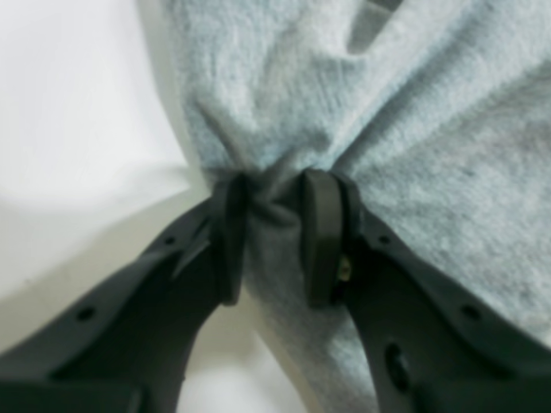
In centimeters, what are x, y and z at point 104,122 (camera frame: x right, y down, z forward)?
(-5.8, -2.8, 10.6)

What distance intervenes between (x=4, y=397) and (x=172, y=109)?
9.0cm

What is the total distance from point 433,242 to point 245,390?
90 millimetres

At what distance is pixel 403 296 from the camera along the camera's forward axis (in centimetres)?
6.9

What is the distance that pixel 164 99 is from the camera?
109 millimetres

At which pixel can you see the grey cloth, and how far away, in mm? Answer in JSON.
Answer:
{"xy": [425, 143], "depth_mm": 113}

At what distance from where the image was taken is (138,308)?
0.063m

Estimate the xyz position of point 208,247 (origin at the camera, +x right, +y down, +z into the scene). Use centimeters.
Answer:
(-1.8, 1.1, 8.3)

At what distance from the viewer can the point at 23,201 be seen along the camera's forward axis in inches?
4.00

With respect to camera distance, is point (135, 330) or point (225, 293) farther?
point (225, 293)

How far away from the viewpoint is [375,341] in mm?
80

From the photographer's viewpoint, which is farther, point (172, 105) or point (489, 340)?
point (172, 105)

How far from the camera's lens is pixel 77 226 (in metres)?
0.105

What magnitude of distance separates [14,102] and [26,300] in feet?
0.211

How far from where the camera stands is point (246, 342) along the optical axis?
0.117 m

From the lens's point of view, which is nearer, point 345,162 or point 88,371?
point 88,371

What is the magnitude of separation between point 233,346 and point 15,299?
0.245 feet

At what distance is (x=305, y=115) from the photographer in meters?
0.099
